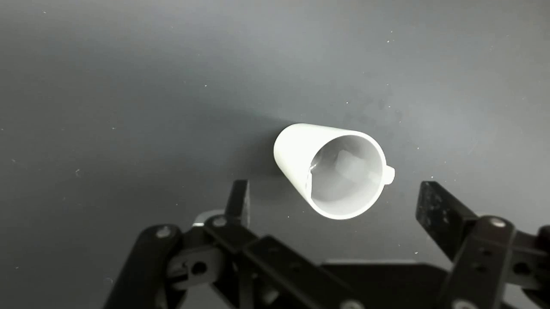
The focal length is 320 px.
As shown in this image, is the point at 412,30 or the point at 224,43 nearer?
the point at 224,43

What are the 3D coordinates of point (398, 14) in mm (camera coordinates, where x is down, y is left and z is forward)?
(-187, -161, 416)

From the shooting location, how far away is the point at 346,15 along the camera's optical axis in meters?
0.40

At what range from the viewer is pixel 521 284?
11.6 centimetres

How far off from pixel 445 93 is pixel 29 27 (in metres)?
0.52

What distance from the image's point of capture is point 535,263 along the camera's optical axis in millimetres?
111

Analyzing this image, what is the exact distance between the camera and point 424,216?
15.6cm

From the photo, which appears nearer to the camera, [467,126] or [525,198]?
[467,126]

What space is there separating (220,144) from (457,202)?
0.959 feet

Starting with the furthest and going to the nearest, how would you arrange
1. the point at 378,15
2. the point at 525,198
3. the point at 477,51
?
the point at 525,198 > the point at 477,51 > the point at 378,15

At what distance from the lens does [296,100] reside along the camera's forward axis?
40.1 centimetres

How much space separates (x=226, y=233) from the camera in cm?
10.9

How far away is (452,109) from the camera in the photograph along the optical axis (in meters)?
0.48

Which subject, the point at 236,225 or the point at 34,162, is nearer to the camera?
the point at 236,225

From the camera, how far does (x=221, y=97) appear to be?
373 mm

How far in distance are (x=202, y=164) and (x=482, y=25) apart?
0.44 m

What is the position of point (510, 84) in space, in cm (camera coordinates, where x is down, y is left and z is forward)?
(-11.3, -36.9, 49.9)

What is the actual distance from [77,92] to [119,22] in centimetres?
8.6

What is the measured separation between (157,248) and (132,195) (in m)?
0.30

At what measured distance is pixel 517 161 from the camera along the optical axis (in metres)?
0.54

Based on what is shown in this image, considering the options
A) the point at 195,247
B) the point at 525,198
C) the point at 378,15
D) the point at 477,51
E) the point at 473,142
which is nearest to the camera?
the point at 195,247

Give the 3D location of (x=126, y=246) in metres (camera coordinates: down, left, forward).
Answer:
(0.109, 0.181, 0.379)

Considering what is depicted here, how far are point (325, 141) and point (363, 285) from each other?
7.74 inches
